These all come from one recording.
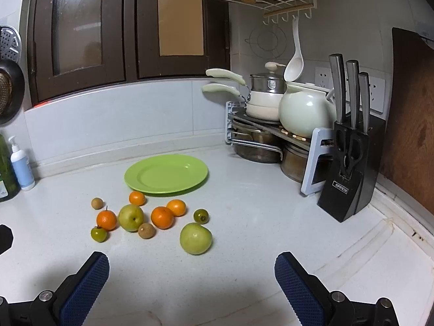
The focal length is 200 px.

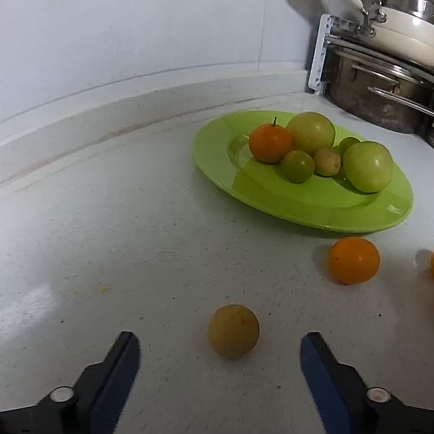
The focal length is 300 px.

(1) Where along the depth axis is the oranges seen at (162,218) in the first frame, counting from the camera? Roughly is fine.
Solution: About 0.34 m.
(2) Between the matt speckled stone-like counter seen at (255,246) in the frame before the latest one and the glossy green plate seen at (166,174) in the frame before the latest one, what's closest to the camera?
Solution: The matt speckled stone-like counter is closer.
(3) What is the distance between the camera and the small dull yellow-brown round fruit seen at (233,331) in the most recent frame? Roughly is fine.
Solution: Roughly 0.14 m from the viewpoint.
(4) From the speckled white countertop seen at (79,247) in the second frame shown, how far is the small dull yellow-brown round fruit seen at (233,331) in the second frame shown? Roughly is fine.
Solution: It comes to 0.13 m.
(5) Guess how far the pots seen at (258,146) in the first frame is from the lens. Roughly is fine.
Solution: It's about 0.54 m away.
